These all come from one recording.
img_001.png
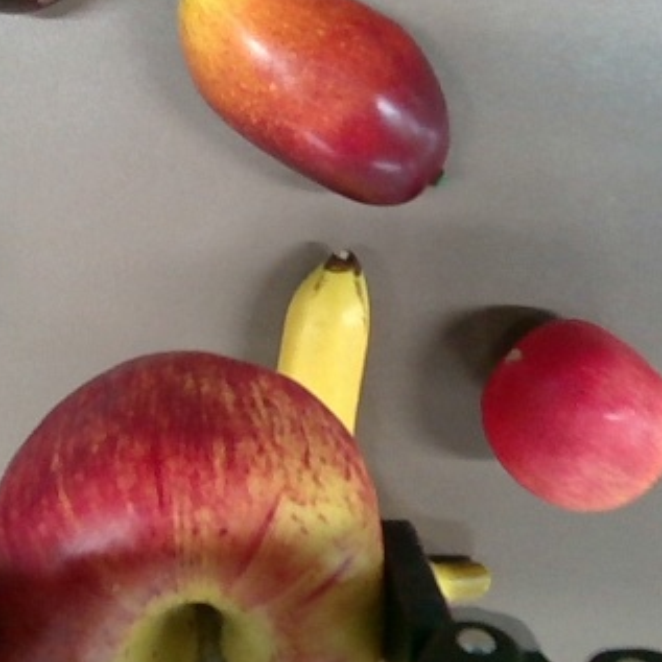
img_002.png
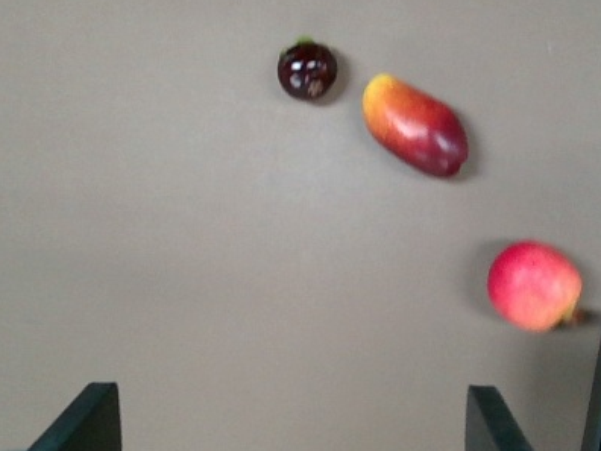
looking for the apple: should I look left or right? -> Right.
